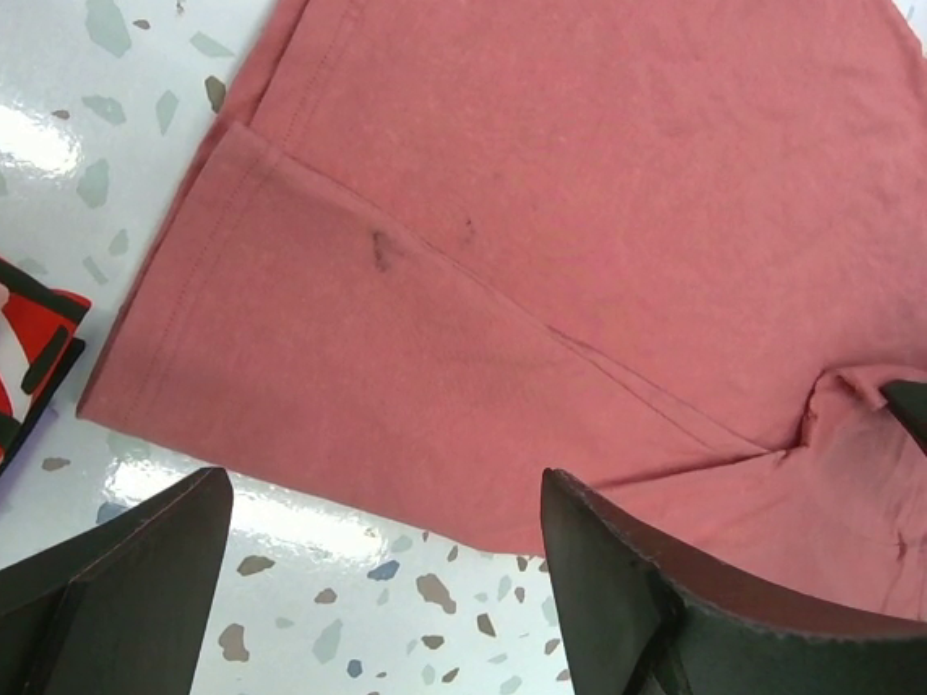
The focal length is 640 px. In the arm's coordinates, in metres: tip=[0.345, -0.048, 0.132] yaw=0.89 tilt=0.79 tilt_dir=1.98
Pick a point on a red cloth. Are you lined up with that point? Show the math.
Red cloth: pixel (495, 233)
Going straight down, the gripper lands at: (269, 392)
Error right in the picture ≈ 0.106 m
Error up in the picture ≈ 0.066 m
Picture right, in the arm's axes = (cos(yaw), sin(yaw)) = (cos(0.89), sin(0.89)) = (0.629, 0.777)
Picture up, in the arm's axes = (-sin(yaw), cos(yaw)) = (-0.777, 0.629)
Move = error right * picture right + error up * picture up = 0.106 * (0.629, 0.777) + 0.066 * (-0.777, 0.629) = (0.015, 0.124) m
Goal = tip + move = (0.345, -0.048) + (0.015, 0.124) = (0.360, 0.076) m
Distance to move = sqrt(0.015^2 + 0.124^2) = 0.125 m
Lined up (within 0.02 m)? 0.125 >= 0.02, so no
